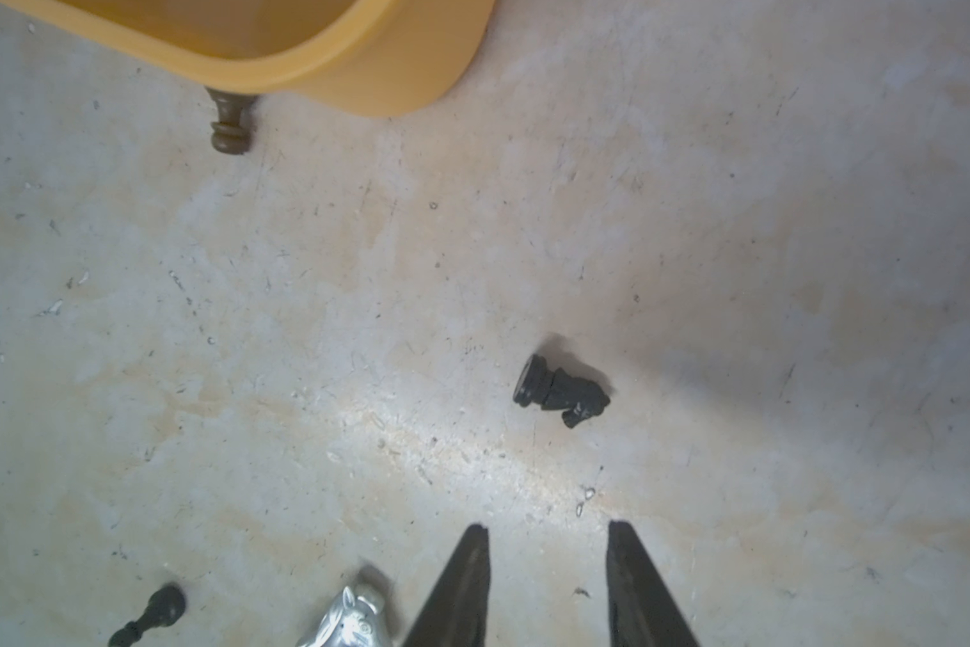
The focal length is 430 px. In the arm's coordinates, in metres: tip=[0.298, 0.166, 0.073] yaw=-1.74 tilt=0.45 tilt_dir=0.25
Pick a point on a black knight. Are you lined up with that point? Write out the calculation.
Black knight: at (560, 388)
Where the gripper would land: (585, 422)
Error right in the picture ≈ -0.007 m
Error up in the picture ≈ 0.014 m
Picture right, in the arm's axes = (cos(yaw), sin(yaw)) = (cos(-1.74), sin(-1.74)) = (-0.168, -0.986)
Picture up, in the arm's axes = (-sin(yaw), cos(yaw)) = (0.986, -0.168)
Move = error right × picture right + error up × picture up = -0.007 × (-0.168, -0.986) + 0.014 × (0.986, -0.168) = (0.015, 0.005) m
New position = tip + move = (0.298, 0.166) + (0.015, 0.005) = (0.313, 0.171) m
Distance to move = √(0.015² + 0.005²) = 0.016 m
Lined up (within 0.02 m)? 0.016 < 0.02, so yes
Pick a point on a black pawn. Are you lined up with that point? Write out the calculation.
Black pawn: at (150, 613)
Where the gripper would land: (585, 422)
Error right in the picture ≈ -0.187 m
Error up in the picture ≈ -0.090 m
Picture right, in the arm's axes = (cos(yaw), sin(yaw)) = (cos(-1.74), sin(-1.74)) = (-0.168, -0.986)
Picture up, in the arm's axes = (-sin(yaw), cos(yaw)) = (0.986, -0.168)
Move = error right × picture right + error up × picture up = -0.187 × (-0.168, -0.986) + (-0.090) × (0.986, -0.168) = (-0.057, 0.200) m
New position = tip + move = (0.298, 0.166) + (-0.057, 0.200) = (0.241, 0.366) m
Distance to move = √((-0.057)² + 0.200²) = 0.208 m
Lined up (within 0.02 m)? 0.208 ≥ 0.02, so no
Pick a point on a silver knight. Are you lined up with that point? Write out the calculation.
Silver knight: at (346, 620)
Where the gripper would land: (585, 422)
Error right in the picture ≈ -0.090 m
Error up in the picture ≈ -0.076 m
Picture right, in the arm's axes = (cos(yaw), sin(yaw)) = (cos(-1.74), sin(-1.74)) = (-0.168, -0.986)
Picture up, in the arm's axes = (-sin(yaw), cos(yaw)) = (0.986, -0.168)
Move = error right × picture right + error up × picture up = -0.090 × (-0.168, -0.986) + (-0.076) × (0.986, -0.168) = (-0.060, 0.102) m
New position = tip + move = (0.298, 0.166) + (-0.060, 0.102) = (0.238, 0.268) m
Distance to move = √((-0.060)² + 0.102²) = 0.118 m
Lined up (within 0.02 m)? 0.118 ≥ 0.02, so no
